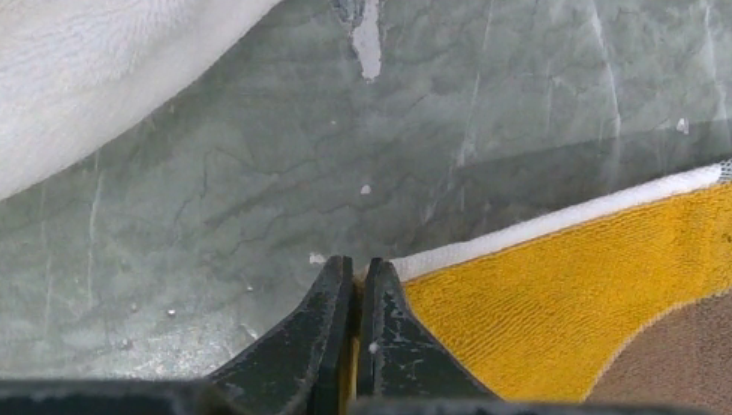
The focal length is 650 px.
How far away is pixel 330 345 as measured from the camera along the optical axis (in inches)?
3.70

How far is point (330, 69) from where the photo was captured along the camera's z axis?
0.162m

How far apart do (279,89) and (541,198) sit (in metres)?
0.079

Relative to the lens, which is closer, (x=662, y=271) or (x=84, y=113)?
(x=84, y=113)

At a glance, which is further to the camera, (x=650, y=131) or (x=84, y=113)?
(x=650, y=131)

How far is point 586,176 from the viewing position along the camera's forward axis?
0.183m

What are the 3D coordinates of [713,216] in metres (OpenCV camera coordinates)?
(0.106, 0.003, 0.192)

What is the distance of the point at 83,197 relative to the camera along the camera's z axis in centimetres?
16.0

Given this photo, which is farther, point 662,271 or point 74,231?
point 662,271

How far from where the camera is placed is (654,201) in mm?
187

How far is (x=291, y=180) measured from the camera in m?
0.168

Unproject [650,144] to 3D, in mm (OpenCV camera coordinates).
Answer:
(83, -18, 184)

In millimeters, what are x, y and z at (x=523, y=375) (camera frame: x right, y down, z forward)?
(49, 52, 199)

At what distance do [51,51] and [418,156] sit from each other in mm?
91

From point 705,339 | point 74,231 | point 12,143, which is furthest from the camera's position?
point 705,339

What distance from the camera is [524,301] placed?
191mm

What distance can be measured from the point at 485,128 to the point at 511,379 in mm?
80

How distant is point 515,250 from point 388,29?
0.072 meters

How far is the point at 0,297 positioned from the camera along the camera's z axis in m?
0.164

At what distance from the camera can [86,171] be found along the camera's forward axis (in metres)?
0.159

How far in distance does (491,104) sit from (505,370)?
8.2 centimetres

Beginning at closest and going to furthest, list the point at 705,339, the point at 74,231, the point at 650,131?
the point at 74,231
the point at 650,131
the point at 705,339
